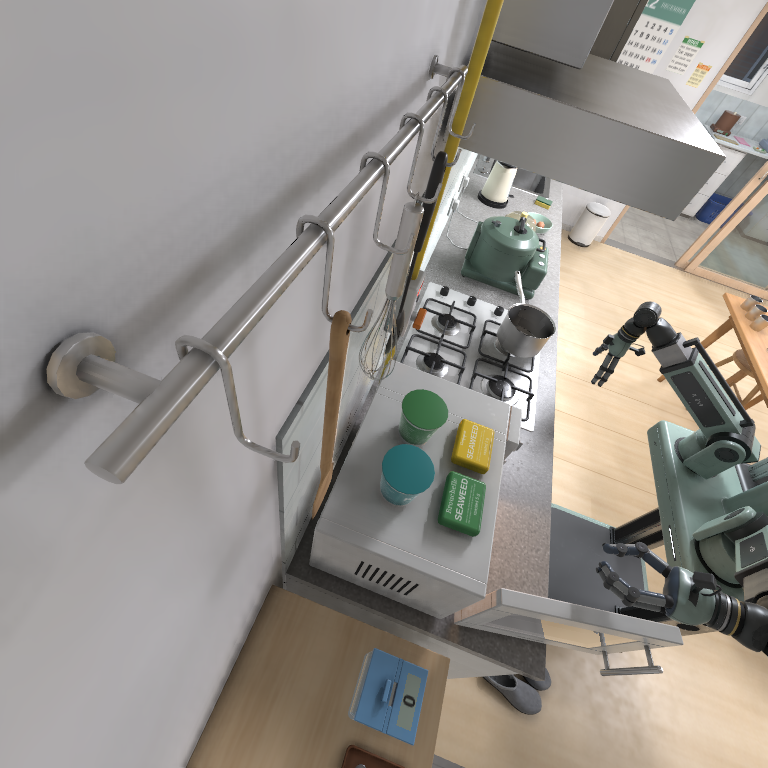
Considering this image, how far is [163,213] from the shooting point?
0.149 m

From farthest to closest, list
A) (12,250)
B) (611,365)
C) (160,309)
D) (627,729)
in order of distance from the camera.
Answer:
(627,729)
(611,365)
(160,309)
(12,250)

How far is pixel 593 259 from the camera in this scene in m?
4.003

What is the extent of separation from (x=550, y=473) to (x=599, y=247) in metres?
3.920

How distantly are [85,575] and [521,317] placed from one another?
1.502 m

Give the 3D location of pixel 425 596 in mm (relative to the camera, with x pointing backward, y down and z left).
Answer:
(-781, 427, -83)

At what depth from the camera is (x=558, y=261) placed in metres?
1.999

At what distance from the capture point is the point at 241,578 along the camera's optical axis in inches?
20.10

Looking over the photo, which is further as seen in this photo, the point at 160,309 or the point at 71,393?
the point at 160,309

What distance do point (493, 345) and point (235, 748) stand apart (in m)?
1.316

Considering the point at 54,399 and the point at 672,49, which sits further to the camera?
the point at 672,49

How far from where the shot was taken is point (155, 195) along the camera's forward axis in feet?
0.466

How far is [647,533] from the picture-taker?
5.376ft

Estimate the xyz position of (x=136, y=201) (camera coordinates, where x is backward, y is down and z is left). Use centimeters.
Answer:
(-13.5, -6.3, 8.6)

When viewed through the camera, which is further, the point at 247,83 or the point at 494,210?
the point at 494,210

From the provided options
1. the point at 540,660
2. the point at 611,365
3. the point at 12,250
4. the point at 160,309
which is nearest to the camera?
the point at 12,250

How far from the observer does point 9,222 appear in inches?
3.94

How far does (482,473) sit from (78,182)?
806 mm

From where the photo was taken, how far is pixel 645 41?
10.175ft

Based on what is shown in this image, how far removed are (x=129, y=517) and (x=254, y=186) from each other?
0.606 feet

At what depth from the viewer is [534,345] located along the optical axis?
1.363 metres

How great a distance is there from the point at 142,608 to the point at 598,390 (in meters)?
3.069

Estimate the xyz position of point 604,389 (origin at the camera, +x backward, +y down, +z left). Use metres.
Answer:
(-2.825, 0.040, -1.602)
